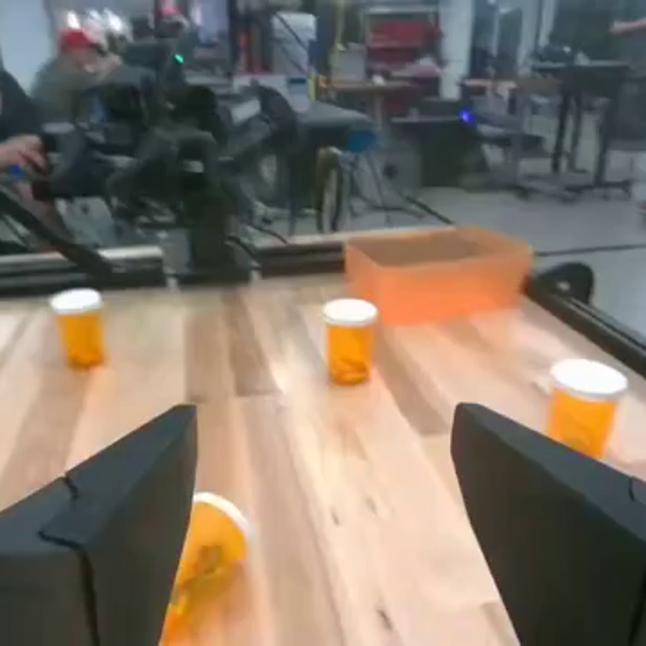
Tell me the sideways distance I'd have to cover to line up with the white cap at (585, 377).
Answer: Right by 20.2 cm
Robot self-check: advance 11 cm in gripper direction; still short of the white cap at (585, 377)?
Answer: Yes
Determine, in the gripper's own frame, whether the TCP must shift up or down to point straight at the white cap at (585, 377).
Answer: Down
